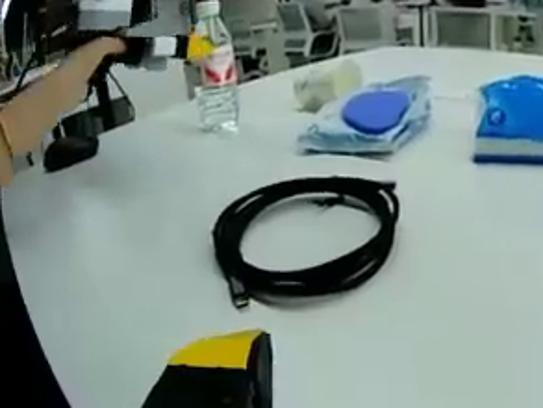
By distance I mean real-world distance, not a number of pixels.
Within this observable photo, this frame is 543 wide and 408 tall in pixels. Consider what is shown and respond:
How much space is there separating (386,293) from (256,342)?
12.1cm

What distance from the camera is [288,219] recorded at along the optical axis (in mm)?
299

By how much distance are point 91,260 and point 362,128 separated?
12.36 inches

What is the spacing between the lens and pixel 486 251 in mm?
216

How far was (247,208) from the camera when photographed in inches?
11.88

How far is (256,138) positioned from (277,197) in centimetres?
20.4

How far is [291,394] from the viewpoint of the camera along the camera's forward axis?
0.537 feet

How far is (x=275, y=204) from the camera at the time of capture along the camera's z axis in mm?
326

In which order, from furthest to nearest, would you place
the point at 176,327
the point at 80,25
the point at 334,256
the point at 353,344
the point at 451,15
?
the point at 451,15 > the point at 80,25 > the point at 334,256 > the point at 176,327 > the point at 353,344

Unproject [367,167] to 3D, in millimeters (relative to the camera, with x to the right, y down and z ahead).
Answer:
(91, -34, 363)

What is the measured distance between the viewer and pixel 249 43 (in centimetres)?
470.7

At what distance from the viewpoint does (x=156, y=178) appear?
0.437 meters

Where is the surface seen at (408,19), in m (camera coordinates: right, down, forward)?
(1.260, -1.808, 3.365)

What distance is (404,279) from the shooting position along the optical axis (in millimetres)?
214

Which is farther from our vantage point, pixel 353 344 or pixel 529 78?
pixel 529 78

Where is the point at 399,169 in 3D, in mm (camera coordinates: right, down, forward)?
(117, -31, 347)

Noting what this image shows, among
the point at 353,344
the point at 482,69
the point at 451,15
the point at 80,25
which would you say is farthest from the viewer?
the point at 451,15

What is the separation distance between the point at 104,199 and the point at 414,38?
146.70 inches

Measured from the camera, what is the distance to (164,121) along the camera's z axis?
68.5 centimetres

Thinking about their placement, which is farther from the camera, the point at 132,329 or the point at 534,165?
the point at 534,165

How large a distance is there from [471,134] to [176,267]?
0.337m

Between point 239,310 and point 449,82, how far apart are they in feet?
1.943

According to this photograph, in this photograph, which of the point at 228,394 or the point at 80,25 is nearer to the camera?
the point at 228,394
